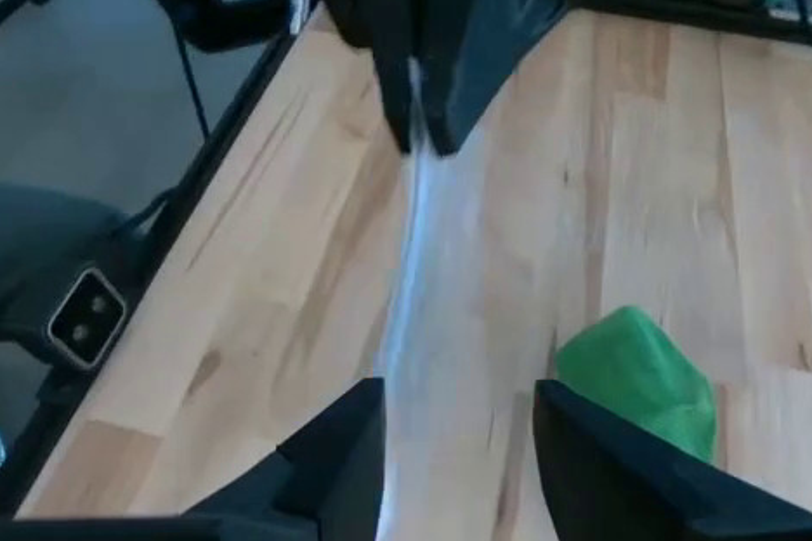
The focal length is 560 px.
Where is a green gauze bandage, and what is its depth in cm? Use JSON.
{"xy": [622, 365], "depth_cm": 28.1}
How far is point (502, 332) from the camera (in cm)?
33.3
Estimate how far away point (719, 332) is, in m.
0.337
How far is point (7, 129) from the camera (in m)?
1.411
